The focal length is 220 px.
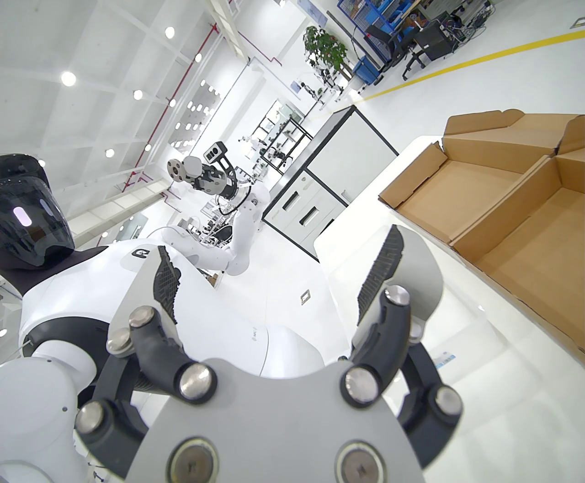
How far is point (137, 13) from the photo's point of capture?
325.4 cm

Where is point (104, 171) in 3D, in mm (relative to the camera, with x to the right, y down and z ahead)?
(-4184, -1492, 5071)

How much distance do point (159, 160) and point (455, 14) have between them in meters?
6.78

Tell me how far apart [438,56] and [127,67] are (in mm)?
5164

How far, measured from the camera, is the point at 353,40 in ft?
12.09

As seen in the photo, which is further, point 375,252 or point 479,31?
point 479,31

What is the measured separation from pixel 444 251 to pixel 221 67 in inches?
272.77

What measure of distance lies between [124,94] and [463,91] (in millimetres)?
5511

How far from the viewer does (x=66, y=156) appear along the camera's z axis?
12.895ft

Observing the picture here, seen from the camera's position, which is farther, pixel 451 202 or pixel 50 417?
pixel 451 202

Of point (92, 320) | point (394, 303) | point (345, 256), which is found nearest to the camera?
point (394, 303)

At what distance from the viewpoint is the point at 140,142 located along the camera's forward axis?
556.5 cm

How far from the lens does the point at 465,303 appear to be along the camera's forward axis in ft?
1.17

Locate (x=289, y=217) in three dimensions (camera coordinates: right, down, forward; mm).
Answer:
(33, -88, 1184)

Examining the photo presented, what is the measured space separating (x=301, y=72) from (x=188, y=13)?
8.674 feet

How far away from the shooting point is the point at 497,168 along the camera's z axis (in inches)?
17.84

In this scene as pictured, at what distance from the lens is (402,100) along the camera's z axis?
2999mm

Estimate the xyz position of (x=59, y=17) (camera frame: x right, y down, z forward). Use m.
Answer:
(-2.831, -2.781, 2.385)

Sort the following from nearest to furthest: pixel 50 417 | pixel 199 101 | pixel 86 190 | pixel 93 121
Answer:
pixel 50 417 → pixel 93 121 → pixel 86 190 → pixel 199 101

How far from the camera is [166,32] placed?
3995 mm

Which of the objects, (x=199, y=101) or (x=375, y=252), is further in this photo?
(x=199, y=101)

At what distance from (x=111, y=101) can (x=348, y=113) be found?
16.697 feet

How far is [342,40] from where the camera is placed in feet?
12.58
